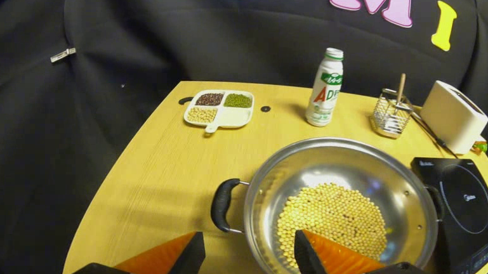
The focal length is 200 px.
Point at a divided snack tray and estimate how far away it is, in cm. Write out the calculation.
Location: (219, 108)
Edges: (185, 111), (252, 111)
Size in pixels = 252 − 185 = 67 px
True size ≈ 16.4 cm
Distance from the camera = focal length × true size ÷ size in pixels = 200 × 16.4 ÷ 67 = 49.0 cm
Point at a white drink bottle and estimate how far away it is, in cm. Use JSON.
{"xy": [325, 88], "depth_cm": 40.2}
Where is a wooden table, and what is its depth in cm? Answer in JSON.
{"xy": [159, 182], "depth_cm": 31.9}
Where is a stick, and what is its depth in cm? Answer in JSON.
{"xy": [402, 86], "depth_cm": 42.9}
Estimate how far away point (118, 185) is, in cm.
30.3
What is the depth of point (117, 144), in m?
0.682
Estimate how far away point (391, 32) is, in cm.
50.8
